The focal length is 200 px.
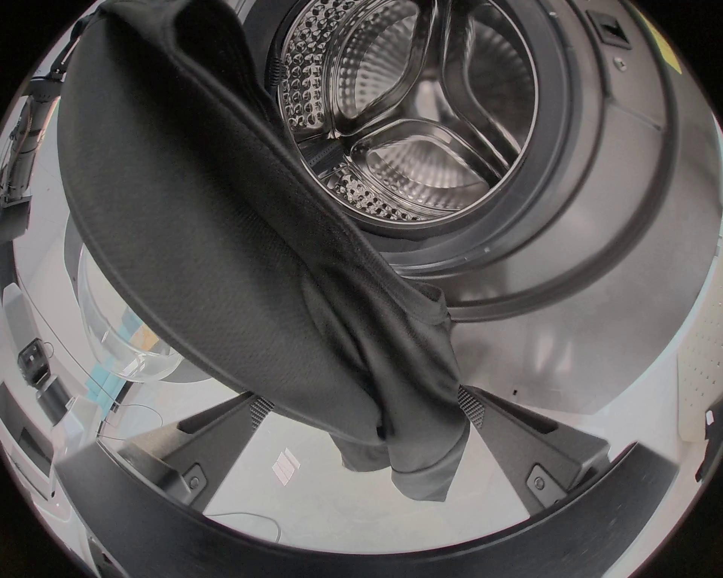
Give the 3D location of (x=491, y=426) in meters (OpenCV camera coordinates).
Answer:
(0.056, 0.060, 0.065)

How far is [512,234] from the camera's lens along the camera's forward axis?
113 millimetres

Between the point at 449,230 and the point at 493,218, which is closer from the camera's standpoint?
the point at 493,218

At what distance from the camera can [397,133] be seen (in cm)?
34.7

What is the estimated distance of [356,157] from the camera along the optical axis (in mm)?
443

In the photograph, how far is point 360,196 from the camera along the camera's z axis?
455mm

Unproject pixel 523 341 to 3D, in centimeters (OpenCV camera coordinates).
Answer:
(17.0, 5.5, 16.6)

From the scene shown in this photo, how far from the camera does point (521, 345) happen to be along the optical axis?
17.2 cm

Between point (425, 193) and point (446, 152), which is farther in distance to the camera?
point (425, 193)

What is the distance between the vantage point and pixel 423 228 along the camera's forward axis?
0.233m

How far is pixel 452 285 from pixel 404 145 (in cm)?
35.8

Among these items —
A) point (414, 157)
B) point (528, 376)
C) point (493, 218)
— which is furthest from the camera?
point (414, 157)

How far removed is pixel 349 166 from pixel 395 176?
126 millimetres

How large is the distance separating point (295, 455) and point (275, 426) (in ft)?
0.404

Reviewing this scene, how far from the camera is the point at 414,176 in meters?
0.405

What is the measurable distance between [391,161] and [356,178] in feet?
0.321

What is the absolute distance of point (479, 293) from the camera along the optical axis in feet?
0.549

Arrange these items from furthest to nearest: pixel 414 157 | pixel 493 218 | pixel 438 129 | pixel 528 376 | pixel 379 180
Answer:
pixel 379 180, pixel 414 157, pixel 438 129, pixel 528 376, pixel 493 218

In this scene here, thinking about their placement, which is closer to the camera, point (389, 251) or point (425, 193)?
point (389, 251)

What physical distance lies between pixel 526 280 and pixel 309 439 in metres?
0.533

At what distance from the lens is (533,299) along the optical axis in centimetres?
13.3

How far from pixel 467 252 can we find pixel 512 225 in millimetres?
42

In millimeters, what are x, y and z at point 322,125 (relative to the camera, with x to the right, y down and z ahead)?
(-98, -401, 386)
